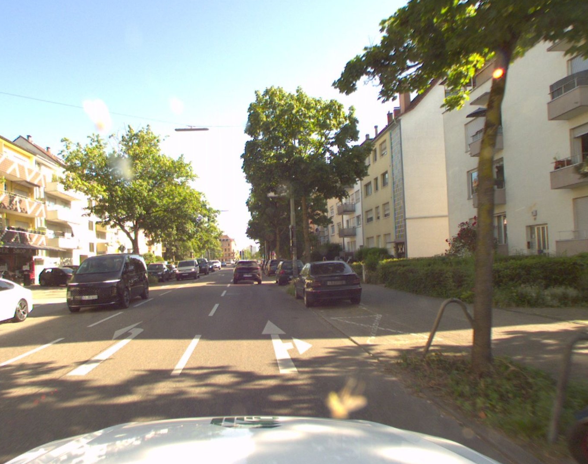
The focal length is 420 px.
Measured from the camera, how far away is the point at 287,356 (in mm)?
6537

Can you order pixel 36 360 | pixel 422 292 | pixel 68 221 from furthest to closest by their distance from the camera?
pixel 68 221 → pixel 422 292 → pixel 36 360

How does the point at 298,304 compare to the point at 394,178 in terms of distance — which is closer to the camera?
the point at 298,304

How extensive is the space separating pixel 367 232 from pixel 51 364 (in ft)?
134

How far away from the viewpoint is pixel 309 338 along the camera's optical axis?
799 centimetres

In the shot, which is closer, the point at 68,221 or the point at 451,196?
the point at 451,196

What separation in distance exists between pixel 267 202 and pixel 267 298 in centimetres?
1814

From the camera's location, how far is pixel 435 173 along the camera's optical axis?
115 ft

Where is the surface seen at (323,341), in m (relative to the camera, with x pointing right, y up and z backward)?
(0.50, -1.99, -7.74)

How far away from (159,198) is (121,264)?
16.1m

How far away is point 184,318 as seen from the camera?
34.4 feet

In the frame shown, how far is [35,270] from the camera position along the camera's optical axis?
3461 cm

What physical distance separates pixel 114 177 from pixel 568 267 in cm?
2749

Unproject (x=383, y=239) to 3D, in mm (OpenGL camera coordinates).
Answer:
(8012, -739, -40144)

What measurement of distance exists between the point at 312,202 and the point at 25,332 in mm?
28306

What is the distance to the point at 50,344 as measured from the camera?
743 cm

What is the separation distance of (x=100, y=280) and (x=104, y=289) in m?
0.34

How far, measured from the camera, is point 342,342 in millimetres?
7541

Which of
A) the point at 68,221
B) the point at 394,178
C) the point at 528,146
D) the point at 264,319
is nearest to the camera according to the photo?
the point at 264,319

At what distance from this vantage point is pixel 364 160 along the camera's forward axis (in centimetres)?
1675

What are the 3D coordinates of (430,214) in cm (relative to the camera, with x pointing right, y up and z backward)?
(1045, 124, -3491)

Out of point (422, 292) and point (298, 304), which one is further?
point (422, 292)

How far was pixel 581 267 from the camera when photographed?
39.5 ft
